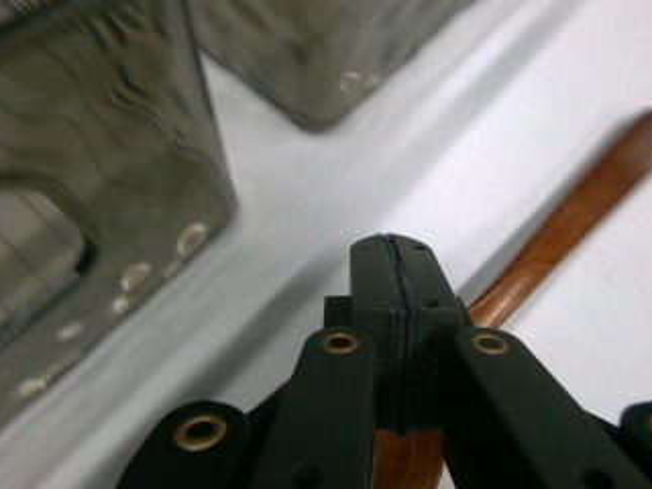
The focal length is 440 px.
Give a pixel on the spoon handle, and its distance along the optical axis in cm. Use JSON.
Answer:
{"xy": [579, 204], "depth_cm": 12.9}

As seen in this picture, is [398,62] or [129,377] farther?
[398,62]

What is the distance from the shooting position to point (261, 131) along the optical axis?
0.456ft

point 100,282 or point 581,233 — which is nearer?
point 100,282

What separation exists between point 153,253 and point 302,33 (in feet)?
0.20

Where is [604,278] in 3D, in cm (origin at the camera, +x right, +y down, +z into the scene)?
(8.1, 1.0, 12.4)

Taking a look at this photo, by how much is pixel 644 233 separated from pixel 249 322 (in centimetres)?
12.0

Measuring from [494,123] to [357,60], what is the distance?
0.05 meters

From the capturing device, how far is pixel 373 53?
0.13 m

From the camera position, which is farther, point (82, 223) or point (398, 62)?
point (398, 62)

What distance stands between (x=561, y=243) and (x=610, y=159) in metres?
0.03

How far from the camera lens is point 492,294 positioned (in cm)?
11.5

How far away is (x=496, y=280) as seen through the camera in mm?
122

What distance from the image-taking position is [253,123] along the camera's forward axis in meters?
0.14

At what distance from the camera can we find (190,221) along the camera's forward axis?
0.11 meters

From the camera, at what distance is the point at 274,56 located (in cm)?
11.9

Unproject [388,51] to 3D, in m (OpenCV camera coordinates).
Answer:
(0.019, -0.058, 0.132)

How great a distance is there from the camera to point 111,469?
0.340ft
